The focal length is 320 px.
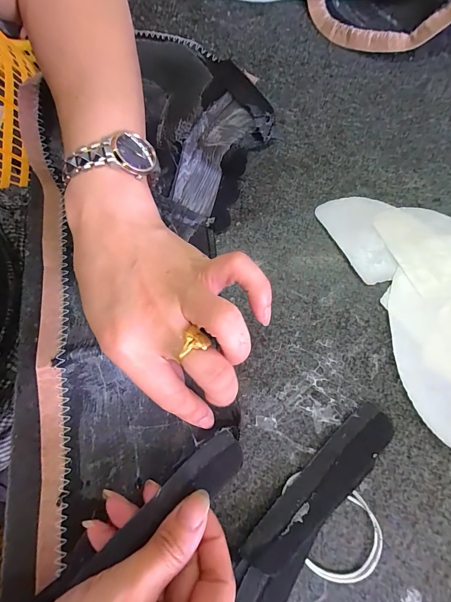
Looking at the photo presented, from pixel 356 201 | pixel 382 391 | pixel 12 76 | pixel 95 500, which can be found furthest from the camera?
pixel 12 76

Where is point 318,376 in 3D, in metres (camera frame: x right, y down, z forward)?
(0.060, 0.049, 0.220)

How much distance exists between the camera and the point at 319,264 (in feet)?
0.79

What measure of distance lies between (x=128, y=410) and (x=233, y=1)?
38.4 centimetres

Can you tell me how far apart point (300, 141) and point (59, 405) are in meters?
0.27

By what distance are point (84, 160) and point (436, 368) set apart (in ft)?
0.83

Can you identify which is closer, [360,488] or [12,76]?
[360,488]

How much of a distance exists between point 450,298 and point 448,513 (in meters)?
0.13

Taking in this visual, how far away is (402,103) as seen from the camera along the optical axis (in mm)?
275

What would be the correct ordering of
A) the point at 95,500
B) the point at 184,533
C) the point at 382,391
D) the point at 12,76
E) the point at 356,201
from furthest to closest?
1. the point at 12,76
2. the point at 356,201
3. the point at 382,391
4. the point at 95,500
5. the point at 184,533

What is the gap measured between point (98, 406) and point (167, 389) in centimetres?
7.0

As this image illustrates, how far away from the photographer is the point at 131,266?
168 millimetres

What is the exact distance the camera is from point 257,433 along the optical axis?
0.694ft

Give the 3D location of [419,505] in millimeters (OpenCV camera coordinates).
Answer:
(114, 119, 203)

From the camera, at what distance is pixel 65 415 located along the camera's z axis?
0.21 metres

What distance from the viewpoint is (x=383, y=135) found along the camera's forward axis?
0.878 feet

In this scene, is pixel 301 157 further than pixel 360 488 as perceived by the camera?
Yes

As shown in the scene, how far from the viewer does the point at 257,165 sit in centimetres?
26.0

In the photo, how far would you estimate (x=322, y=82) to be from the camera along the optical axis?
11.12 inches

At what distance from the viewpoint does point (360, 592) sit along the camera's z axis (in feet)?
0.63

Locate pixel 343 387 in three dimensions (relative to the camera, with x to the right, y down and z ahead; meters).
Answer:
(0.076, 0.055, 0.219)

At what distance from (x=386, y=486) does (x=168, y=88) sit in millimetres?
332

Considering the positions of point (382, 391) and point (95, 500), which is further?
point (382, 391)
